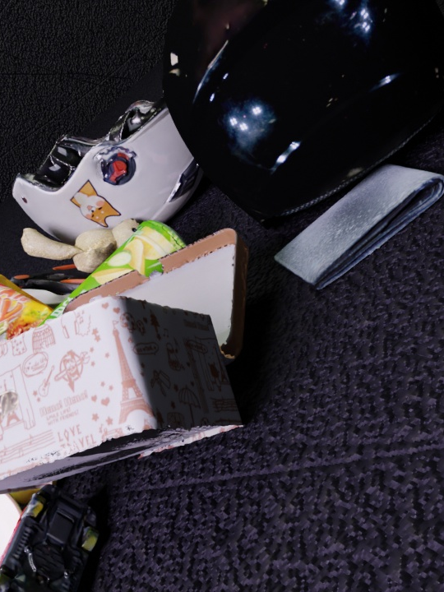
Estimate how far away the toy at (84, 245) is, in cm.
89.1
